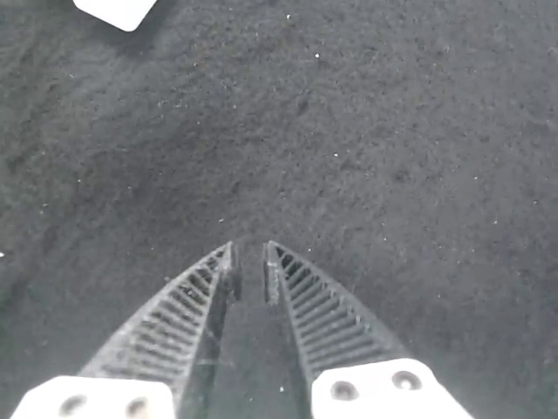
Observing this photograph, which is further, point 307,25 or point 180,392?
point 307,25

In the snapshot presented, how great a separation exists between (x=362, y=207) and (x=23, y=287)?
133mm

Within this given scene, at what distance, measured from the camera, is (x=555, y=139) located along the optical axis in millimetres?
168

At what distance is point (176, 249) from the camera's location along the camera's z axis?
6.03 inches

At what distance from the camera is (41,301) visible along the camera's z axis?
0.148m

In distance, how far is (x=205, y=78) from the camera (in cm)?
16.8

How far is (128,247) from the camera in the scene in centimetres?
15.3

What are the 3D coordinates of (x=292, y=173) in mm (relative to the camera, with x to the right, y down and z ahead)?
(7, -12, 161)

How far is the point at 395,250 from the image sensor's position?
0.156m

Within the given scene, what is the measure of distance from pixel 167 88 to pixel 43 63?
5.4 cm

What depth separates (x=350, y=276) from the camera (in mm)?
153

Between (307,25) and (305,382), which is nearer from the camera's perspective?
(305,382)

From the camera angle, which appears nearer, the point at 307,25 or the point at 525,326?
the point at 525,326

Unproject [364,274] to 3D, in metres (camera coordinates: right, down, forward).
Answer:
(0.035, 0.028, 0.153)

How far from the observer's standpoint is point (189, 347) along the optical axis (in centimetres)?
8.6

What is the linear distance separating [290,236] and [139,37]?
0.107 meters

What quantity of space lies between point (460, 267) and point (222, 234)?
0.094m

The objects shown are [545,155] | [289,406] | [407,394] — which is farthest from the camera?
[545,155]

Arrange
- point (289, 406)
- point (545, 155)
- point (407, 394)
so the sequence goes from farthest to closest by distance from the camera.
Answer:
point (545, 155) → point (289, 406) → point (407, 394)

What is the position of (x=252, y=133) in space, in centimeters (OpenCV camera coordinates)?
(-0.9, -2.9, 16.4)

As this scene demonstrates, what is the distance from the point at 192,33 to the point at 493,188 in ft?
0.467

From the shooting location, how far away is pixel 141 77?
0.549ft

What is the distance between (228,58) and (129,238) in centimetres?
8.6
